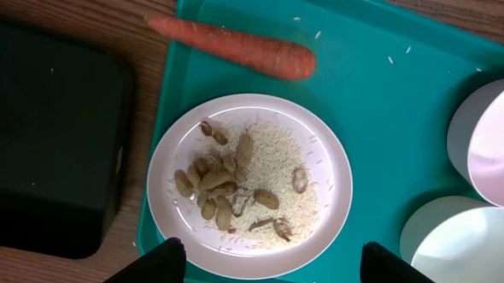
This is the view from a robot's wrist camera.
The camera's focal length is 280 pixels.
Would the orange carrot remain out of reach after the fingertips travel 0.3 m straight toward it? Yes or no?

No.

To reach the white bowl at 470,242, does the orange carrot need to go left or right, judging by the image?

Right.

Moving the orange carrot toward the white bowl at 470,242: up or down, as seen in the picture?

Down.

